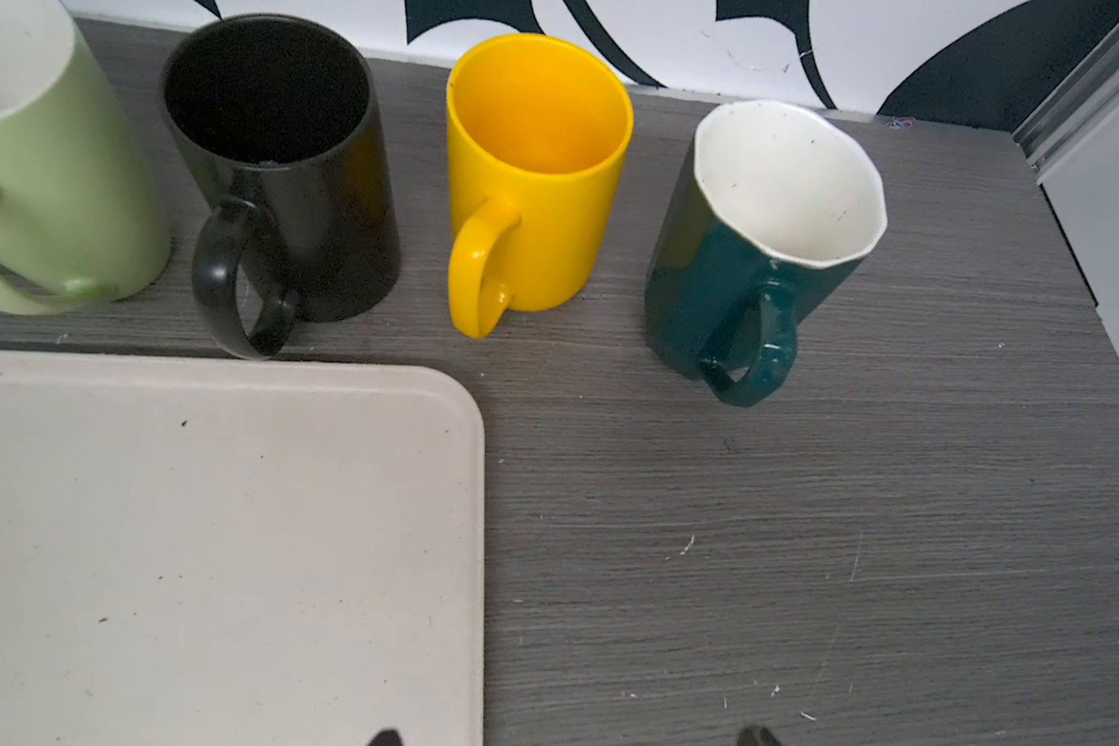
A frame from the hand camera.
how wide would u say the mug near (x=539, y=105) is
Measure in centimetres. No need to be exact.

Something like 7 cm.

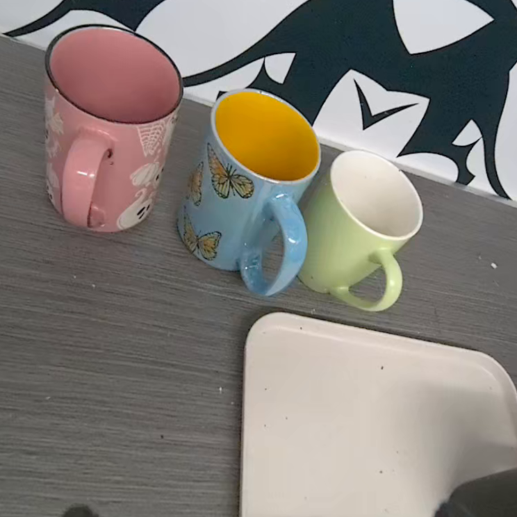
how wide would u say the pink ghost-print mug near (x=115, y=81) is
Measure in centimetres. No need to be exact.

Something like 8 cm.

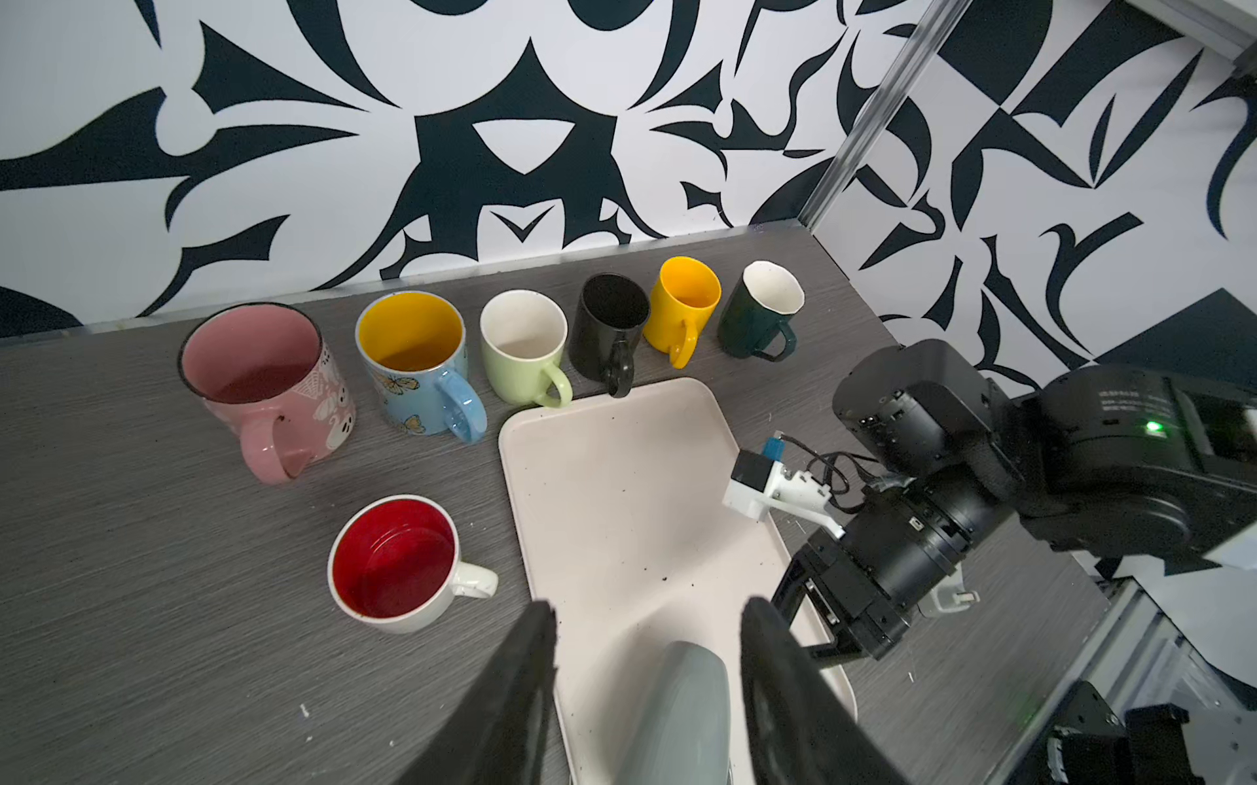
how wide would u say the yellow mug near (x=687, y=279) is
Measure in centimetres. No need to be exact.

Something like 7 cm.

